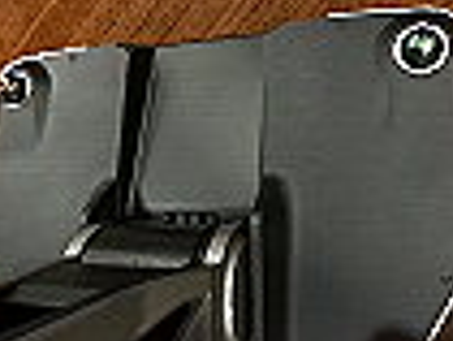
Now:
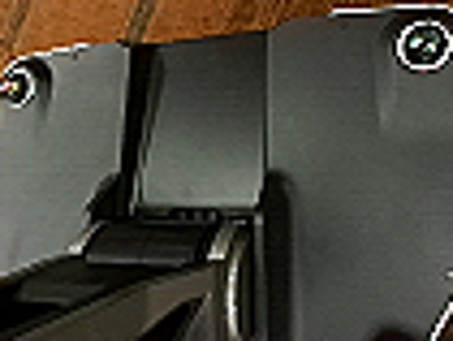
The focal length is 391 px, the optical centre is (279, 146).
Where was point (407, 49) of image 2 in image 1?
moved
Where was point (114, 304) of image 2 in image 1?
on the gripper
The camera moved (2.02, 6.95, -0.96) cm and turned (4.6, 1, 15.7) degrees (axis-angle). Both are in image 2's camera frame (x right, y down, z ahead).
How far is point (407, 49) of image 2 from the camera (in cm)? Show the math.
Same point in image 1: it moved, so can't triangulate
Depth: about 40.1 cm
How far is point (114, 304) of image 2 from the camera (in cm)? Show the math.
Same point in image 1: it moves with the camera, so can't triangulate
Depth: about 21.6 cm
